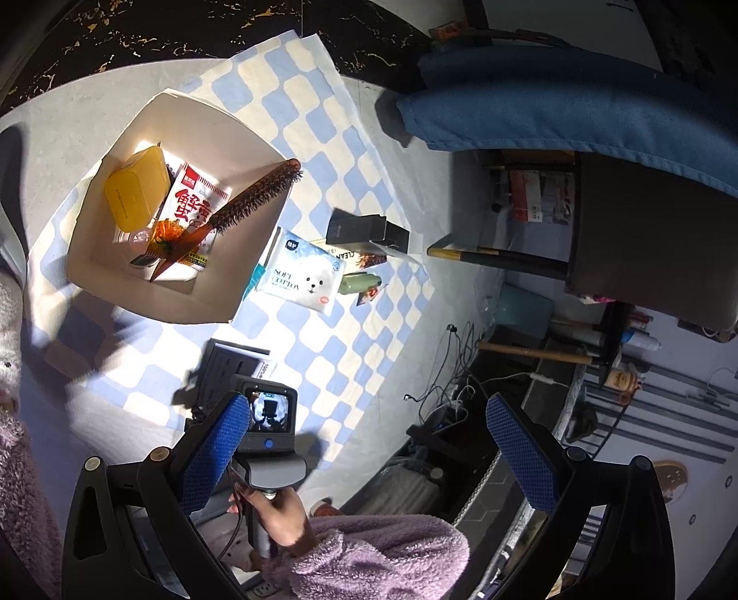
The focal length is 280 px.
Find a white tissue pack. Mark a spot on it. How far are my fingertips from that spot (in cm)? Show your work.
Where the fingertips would meet: at (367, 385), depth ≈ 13.1 cm
White tissue pack: at (299, 274), depth ≈ 39.7 cm
Ahead = object depth - fingertip depth = 39.7 - 13.1 = 26.6 cm
Right of the fingertips ≈ -9.8 cm
Down from the fingertips ≈ -8.8 cm
Total distance = √(ahead² + right² + down²) = √(26.6² + (-9.8)² + (-8.8)²) = 29.7 cm
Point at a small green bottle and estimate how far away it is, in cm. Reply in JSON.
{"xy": [357, 282], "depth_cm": 46.2}
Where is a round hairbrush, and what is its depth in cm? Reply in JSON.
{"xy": [245, 202], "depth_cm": 20.9}
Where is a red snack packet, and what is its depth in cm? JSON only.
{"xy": [193, 202], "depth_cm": 24.4}
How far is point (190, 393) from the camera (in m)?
0.31
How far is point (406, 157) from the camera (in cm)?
53.3
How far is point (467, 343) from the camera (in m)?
1.09
